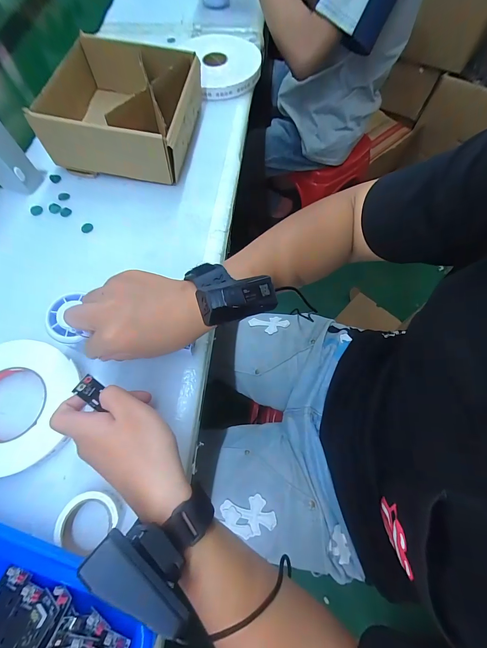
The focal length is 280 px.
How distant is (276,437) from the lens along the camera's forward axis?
48.1cm

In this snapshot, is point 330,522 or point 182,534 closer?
point 182,534

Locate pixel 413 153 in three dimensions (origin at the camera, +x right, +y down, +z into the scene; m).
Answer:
(0.717, -0.717, 1.220)

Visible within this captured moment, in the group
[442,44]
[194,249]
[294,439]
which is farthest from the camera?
[442,44]

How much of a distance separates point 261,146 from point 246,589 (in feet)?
3.355

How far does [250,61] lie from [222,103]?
10.4 cm

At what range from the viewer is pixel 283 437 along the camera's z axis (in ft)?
1.577

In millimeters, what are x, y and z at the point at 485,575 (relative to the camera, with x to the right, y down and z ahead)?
(136, 142, 157)

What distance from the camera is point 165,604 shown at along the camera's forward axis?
161mm

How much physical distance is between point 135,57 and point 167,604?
0.652 metres

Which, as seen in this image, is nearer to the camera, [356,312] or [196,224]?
[196,224]

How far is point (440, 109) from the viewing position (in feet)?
3.771

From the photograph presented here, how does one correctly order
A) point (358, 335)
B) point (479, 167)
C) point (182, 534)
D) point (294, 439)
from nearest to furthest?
1. point (182, 534)
2. point (479, 167)
3. point (294, 439)
4. point (358, 335)

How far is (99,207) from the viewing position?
41.1cm

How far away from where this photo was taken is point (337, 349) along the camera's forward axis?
1.538 feet

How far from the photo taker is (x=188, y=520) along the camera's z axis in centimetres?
20.1

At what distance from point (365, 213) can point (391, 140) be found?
127.1 cm

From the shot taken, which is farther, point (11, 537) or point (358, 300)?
point (358, 300)

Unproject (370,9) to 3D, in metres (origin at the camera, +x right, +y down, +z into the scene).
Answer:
(0.230, -0.570, 0.531)

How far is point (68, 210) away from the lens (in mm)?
411

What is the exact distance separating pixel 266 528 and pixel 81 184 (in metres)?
0.573

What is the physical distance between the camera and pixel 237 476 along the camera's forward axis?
416 millimetres

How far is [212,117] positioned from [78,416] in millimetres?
506
